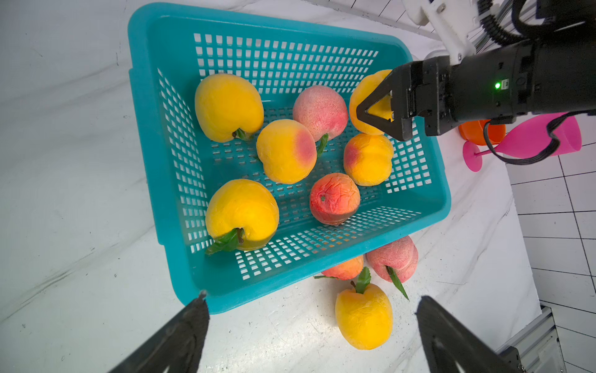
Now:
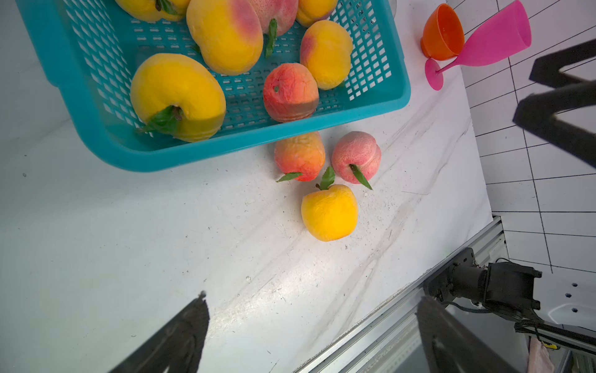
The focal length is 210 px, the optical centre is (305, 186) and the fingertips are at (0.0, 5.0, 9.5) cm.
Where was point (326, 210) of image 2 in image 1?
[362, 321]
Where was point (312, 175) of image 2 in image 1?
[349, 278]
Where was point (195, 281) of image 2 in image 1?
out of view
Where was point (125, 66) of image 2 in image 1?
[204, 192]
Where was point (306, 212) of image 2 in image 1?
[341, 317]
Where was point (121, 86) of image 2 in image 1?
[200, 210]
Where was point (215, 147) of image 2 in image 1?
[271, 284]
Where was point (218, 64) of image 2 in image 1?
[276, 179]
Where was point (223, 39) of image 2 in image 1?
[284, 166]
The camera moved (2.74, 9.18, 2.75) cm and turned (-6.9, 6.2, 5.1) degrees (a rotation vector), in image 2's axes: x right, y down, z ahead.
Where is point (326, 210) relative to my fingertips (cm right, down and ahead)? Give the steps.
Same point in image 1: (362, 321)
Lens distortion: small, but non-square pixels can throw off triangulation
Estimated depth: about 25.4 cm
Right of the camera: about 2.6 cm
Down from the camera: about 2.6 cm
From the fingertips = (right, down, depth) - fingertips = (2.6, 2.6, 25.4) - (0.0, 5.0, 9.5) = (2.6, -2.4, 15.9) cm
Would the fingertips close on that exact spot? no
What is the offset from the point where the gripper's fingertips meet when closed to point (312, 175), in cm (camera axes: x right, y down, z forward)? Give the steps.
Same point in image 1: (349, 278)
Lens distortion: small, but non-square pixels can throw off triangulation
Estimated depth: about 27.7 cm
Right of the camera = (x - centre x) * depth / focal length = (312 - 305) * 27.7 / 210 = 0.9 cm
Down from the camera = (y - centre y) * depth / focal length = (175 - 186) * 27.7 / 210 = -1.5 cm
From the fingertips = (right, down, depth) - fingertips = (0.9, -1.5, 27.7) - (0.0, 5.0, 9.5) = (0.9, -6.5, 18.2) cm
Would the fingertips close on that exact spot? no
